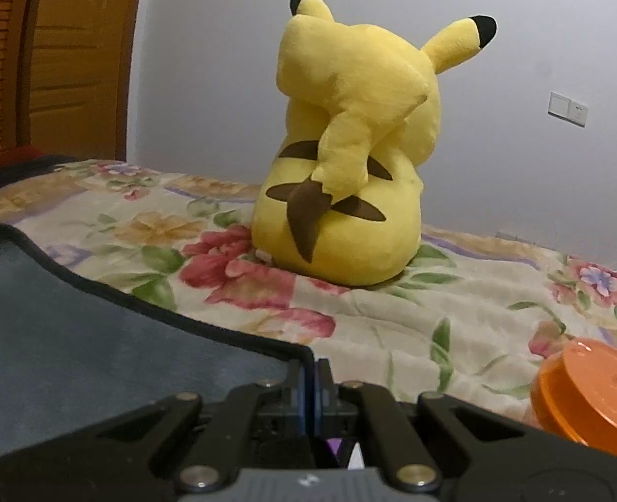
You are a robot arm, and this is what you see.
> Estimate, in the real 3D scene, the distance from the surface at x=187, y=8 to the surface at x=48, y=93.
about 722 mm
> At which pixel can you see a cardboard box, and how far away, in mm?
I can't see the cardboard box here.
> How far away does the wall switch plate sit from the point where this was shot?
about 1083 mm
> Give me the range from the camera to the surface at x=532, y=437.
about 58 mm
